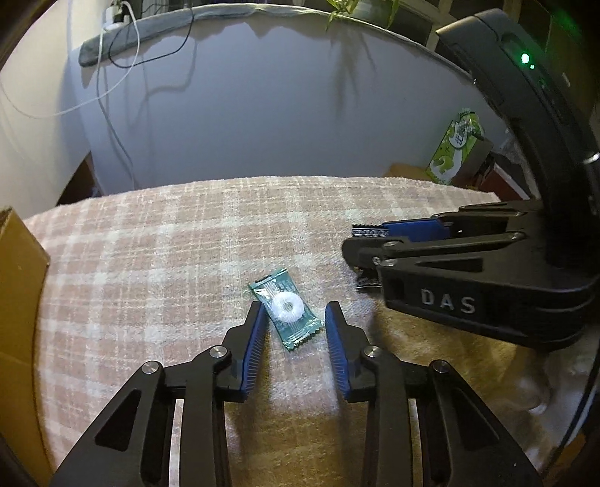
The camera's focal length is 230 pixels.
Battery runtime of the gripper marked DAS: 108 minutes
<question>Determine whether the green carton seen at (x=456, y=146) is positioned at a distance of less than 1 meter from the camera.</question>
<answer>yes</answer>
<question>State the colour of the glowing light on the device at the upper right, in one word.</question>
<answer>Green</answer>
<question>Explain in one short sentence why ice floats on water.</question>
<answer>Ice floats because it is less dense than liquid water.</answer>
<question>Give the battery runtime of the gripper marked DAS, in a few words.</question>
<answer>108 minutes</answer>
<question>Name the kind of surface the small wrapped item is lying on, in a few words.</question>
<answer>A checked cloth</answer>
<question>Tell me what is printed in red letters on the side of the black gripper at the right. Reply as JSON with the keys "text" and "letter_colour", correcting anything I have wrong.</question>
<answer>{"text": "DAS", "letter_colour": "grey"}</answer>
